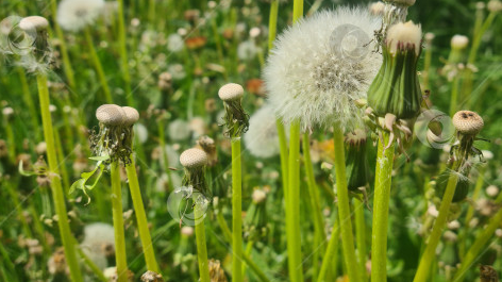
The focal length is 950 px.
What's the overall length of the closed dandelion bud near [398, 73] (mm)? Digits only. 28
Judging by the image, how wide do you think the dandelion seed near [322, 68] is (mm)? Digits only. 50
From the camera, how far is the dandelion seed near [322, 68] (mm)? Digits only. 338
